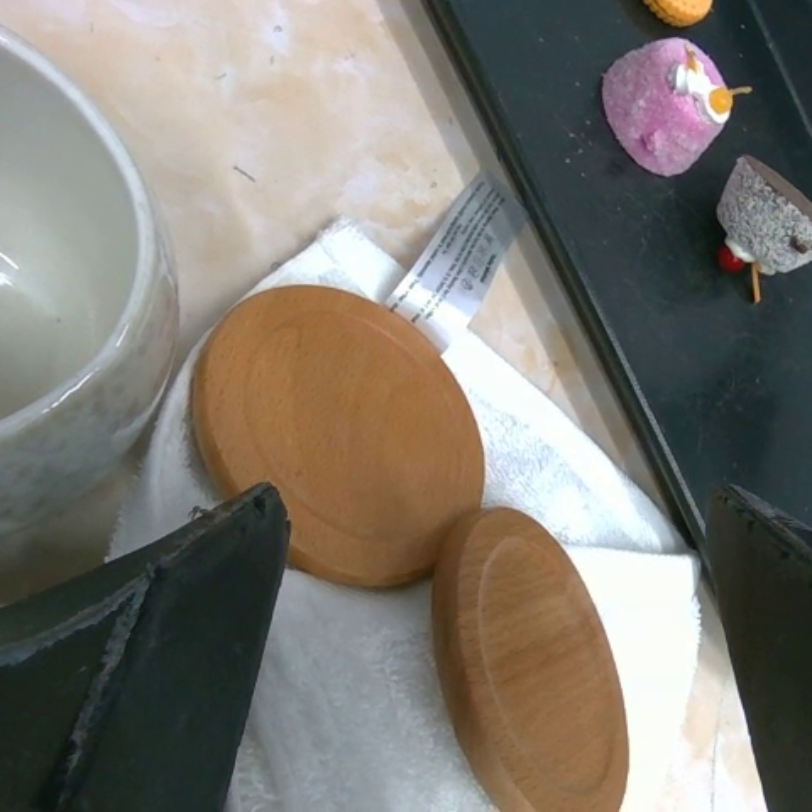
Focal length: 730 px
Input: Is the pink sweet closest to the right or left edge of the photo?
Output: right
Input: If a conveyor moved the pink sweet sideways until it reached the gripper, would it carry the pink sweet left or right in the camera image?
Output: left
